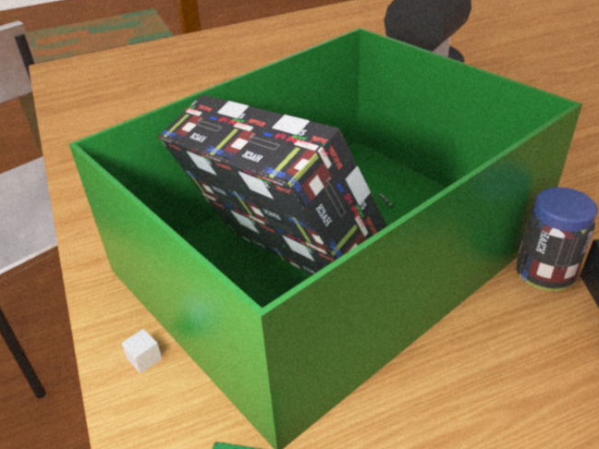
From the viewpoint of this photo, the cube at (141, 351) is 21 inches away.
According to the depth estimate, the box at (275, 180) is 18 inches from the camera.
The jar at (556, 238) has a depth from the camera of 22 inches.
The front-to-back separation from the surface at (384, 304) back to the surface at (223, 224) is 9 inches.
